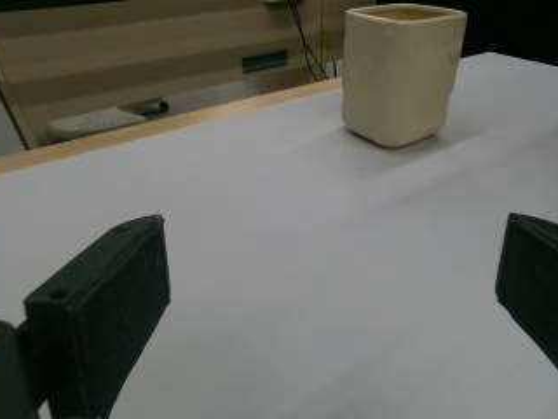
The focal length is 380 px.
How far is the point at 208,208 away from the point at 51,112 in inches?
48.47

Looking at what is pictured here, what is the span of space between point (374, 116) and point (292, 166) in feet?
0.28

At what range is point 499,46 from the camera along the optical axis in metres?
0.98

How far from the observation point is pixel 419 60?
0.29 meters

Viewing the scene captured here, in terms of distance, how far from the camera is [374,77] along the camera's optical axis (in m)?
0.31

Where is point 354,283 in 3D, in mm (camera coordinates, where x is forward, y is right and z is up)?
(213, 43, -42)

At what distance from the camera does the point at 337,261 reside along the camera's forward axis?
0.23 meters

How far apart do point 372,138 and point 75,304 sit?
1.049 feet

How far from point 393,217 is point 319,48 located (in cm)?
151.1

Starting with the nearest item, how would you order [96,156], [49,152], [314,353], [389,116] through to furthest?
[314,353]
[389,116]
[96,156]
[49,152]

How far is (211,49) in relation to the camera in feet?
4.64

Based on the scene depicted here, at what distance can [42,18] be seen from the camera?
1110mm

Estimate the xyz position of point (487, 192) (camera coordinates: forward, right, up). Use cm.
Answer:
(27.9, 15.7, 1.2)

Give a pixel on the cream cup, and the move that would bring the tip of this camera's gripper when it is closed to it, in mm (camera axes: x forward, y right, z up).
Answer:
(401, 72), offset (182, 84, 116)

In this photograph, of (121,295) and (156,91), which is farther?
(156,91)

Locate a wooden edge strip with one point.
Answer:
(122, 140)

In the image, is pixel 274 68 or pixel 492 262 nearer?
pixel 492 262

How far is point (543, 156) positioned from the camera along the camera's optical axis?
320 millimetres

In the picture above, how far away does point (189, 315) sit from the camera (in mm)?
201
